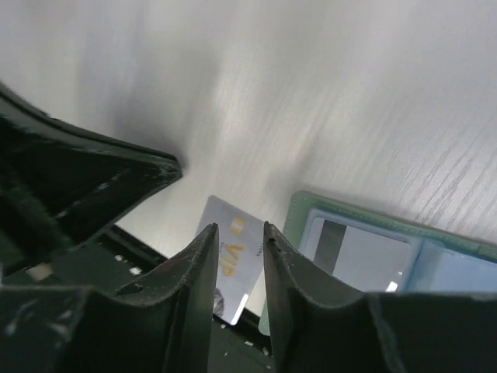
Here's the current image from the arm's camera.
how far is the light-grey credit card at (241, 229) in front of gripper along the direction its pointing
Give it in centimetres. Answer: 3.2
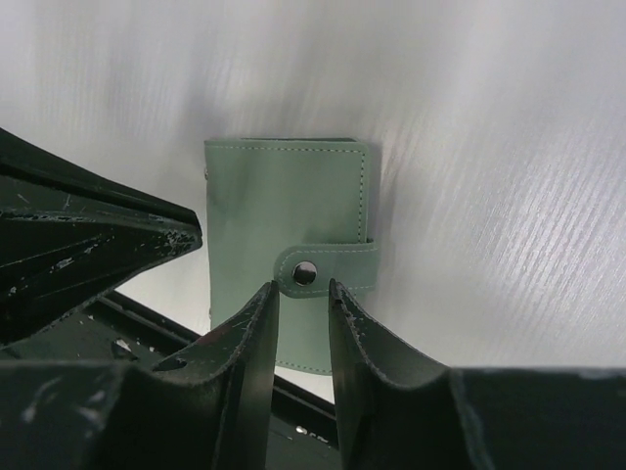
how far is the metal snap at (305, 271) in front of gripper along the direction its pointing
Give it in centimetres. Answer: 0.8
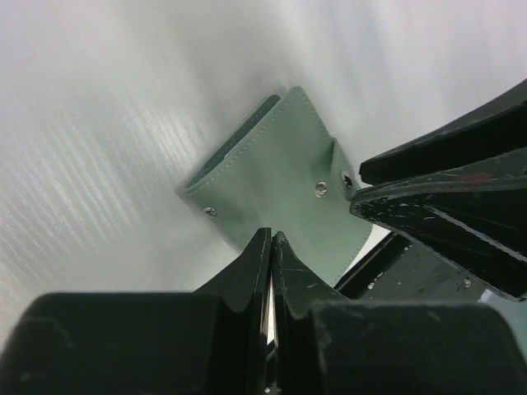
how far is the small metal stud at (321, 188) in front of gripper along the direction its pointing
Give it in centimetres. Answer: 3.1
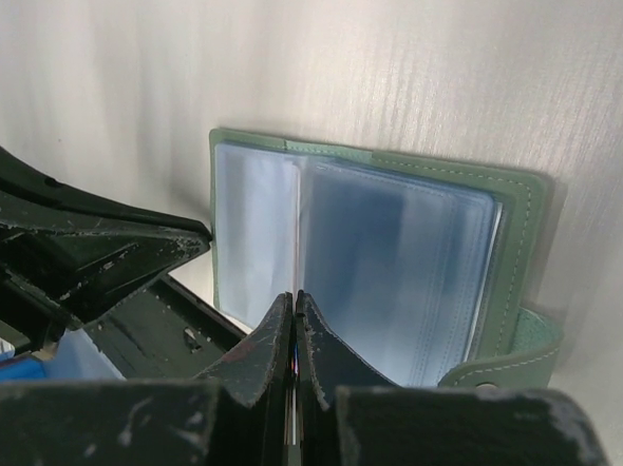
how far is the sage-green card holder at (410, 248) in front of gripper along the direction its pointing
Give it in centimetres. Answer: 1.1
